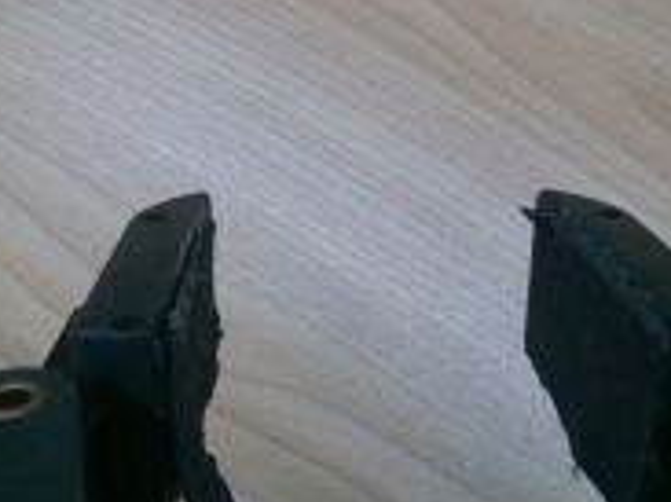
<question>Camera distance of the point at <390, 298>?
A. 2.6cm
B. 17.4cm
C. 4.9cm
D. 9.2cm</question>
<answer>B.</answer>
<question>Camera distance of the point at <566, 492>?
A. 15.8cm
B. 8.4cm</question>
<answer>A.</answer>
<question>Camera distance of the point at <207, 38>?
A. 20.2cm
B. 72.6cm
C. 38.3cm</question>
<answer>A.</answer>
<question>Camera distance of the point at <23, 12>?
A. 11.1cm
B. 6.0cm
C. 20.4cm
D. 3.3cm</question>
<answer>C.</answer>
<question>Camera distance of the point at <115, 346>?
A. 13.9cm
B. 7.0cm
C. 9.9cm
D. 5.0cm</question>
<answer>B.</answer>
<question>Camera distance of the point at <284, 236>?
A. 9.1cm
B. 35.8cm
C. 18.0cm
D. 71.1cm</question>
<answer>C.</answer>
